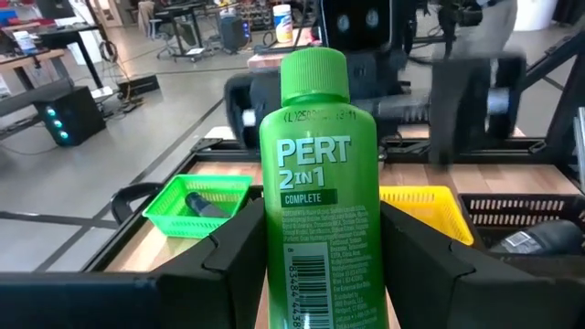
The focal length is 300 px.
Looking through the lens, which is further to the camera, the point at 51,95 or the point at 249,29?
the point at 249,29

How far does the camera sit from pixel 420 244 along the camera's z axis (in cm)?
7.3

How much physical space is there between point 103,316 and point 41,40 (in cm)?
438.6

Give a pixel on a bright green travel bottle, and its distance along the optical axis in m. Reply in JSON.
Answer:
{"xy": [318, 191], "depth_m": 0.082}

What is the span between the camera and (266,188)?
9.1cm

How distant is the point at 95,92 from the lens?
3750 mm

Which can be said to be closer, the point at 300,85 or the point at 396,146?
the point at 300,85

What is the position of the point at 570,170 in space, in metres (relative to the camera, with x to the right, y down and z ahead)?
(0.485, 0.006, 0.515)

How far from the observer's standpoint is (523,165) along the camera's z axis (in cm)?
54.7

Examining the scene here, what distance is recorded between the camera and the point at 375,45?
198mm

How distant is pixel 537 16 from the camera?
4302mm

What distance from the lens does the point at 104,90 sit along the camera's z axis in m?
3.891

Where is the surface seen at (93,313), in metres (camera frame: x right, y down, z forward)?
(-0.024, 0.018, 0.035)

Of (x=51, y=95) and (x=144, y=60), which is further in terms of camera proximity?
(x=144, y=60)

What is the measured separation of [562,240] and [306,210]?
0.425 meters

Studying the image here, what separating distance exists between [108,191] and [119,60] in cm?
319.4

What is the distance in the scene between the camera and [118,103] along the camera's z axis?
12.543 feet

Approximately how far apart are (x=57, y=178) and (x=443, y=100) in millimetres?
3111
